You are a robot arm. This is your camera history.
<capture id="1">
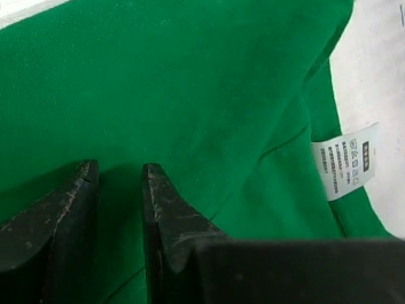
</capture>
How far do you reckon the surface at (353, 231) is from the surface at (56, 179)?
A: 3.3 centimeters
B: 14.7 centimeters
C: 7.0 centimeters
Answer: B
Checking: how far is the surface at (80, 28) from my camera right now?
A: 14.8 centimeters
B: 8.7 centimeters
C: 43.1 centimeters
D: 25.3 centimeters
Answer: A
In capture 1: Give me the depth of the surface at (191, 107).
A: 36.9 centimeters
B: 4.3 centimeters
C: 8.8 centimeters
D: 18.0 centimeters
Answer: D
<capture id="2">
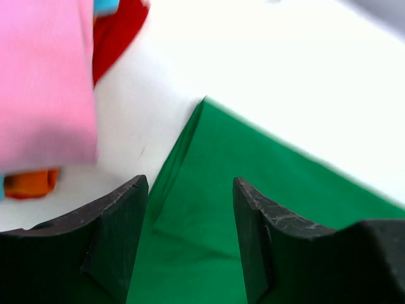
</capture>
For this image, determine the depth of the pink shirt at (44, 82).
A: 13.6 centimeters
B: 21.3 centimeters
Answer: A
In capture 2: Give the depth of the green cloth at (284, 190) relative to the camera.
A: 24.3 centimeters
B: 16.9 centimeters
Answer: A
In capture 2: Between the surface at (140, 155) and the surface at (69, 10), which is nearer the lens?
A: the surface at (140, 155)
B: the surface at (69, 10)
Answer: B
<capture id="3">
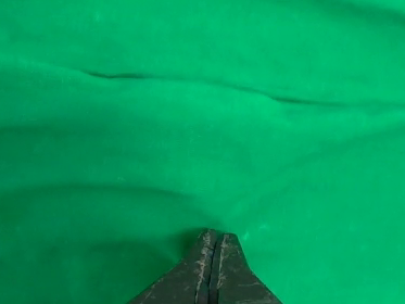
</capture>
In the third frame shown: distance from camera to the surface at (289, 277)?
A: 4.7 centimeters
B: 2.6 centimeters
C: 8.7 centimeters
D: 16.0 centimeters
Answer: D
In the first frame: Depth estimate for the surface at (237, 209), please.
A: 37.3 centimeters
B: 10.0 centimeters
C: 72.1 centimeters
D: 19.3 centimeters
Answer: D
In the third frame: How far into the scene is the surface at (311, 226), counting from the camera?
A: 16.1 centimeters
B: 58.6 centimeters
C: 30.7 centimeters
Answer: A
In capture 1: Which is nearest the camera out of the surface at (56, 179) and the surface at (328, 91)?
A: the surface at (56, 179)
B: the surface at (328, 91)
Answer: A
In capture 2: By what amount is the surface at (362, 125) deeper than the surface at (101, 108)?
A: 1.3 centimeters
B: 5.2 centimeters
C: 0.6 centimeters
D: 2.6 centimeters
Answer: B
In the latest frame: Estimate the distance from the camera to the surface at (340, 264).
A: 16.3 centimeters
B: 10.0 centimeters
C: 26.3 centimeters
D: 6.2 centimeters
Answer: A
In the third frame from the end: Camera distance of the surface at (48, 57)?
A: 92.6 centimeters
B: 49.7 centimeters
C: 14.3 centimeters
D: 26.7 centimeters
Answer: C
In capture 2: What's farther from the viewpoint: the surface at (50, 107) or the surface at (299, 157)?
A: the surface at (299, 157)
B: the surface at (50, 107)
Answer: A
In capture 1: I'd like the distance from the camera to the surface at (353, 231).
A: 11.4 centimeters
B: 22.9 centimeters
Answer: B
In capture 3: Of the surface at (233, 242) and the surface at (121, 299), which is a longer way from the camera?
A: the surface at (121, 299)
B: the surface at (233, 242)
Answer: A
